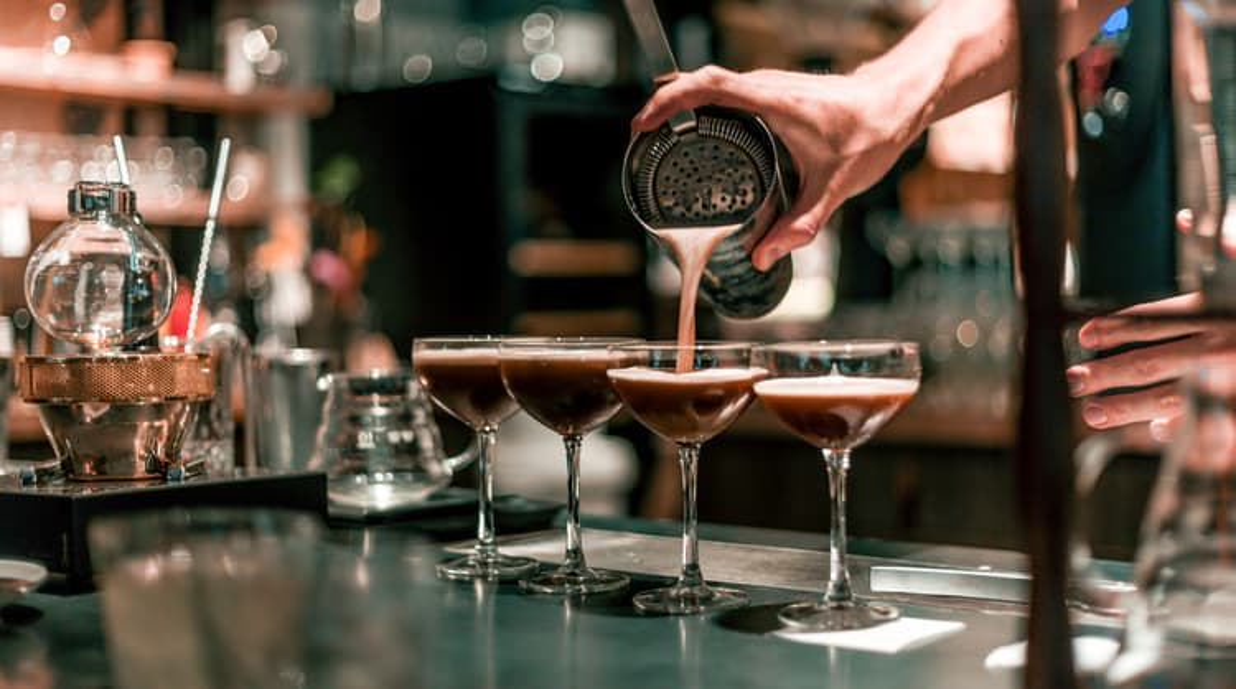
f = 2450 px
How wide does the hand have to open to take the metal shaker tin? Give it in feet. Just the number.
0.3

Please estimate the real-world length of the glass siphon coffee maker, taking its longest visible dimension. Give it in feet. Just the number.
0.6

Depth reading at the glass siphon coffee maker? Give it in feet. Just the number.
4.9

